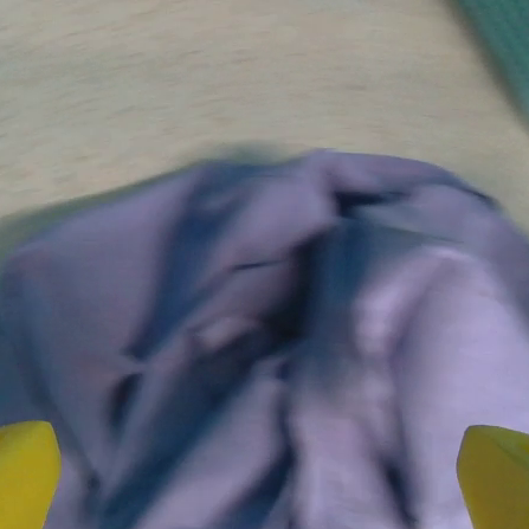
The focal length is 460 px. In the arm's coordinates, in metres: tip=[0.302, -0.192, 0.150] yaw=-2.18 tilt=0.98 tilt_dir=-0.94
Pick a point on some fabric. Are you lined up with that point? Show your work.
Fabric: at (157, 311)
Going straight down, the gripper lands at: (136, 468)
Offset right in the picture ≈ 0.004 m
Offset up in the picture ≈ 0.071 m
Picture right, in the arm's axes = (cos(yaw), sin(yaw)) = (cos(-2.18), sin(-2.18)) = (-0.572, -0.820)
Picture up, in the arm's axes = (-sin(yaw), cos(yaw)) = (0.820, -0.572)
Move = offset right × picture right + offset up × picture up = 0.004 × (-0.572, -0.820) + 0.071 × (0.820, -0.572) = (0.056, -0.044) m
Goal = tip + move = (0.302, -0.192) + (0.056, -0.044) = (0.358, -0.236) m
Length of the move = √(0.056² + (-0.044)²) = 0.071 m
Lined up (within 0.02 m)? 0.071 ≥ 0.02, so no
